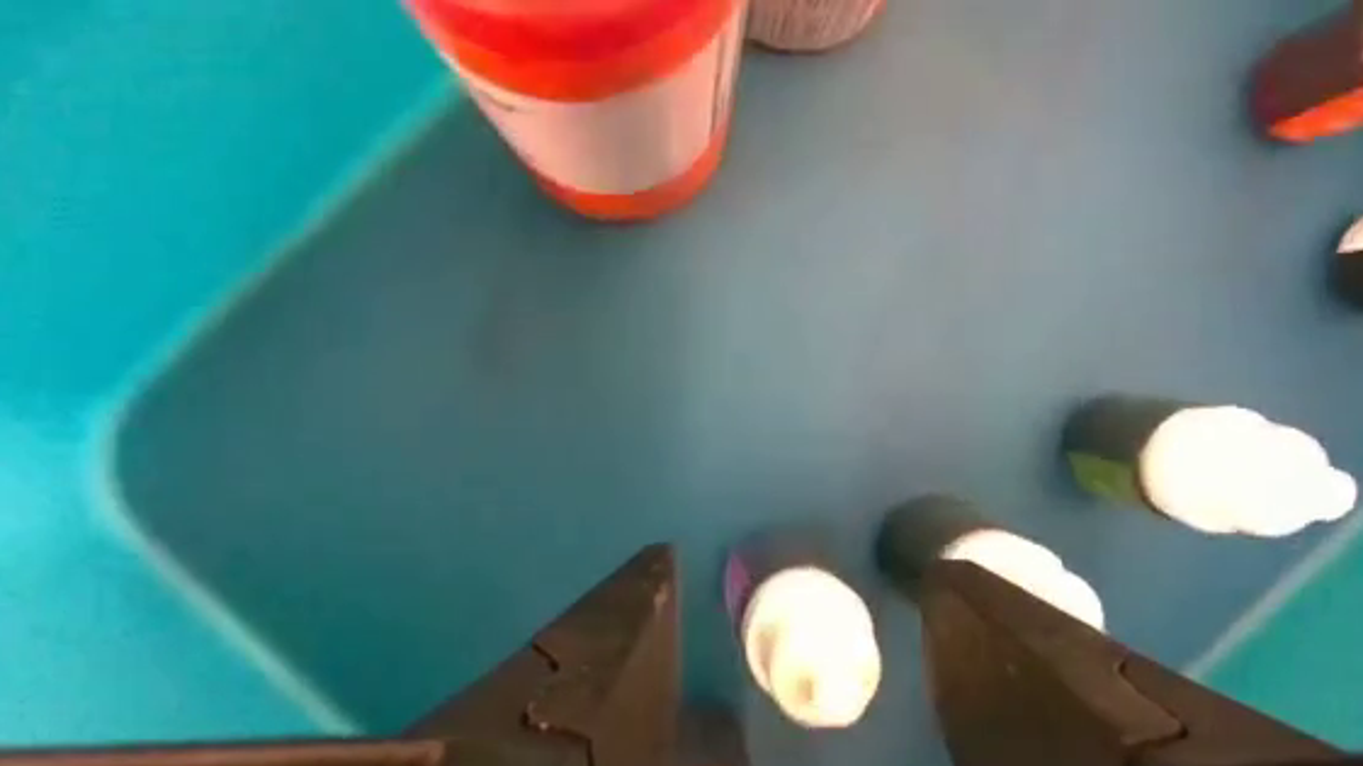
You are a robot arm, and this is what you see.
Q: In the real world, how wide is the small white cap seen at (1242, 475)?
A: The small white cap seen at (1242, 475): about 1.7 cm.
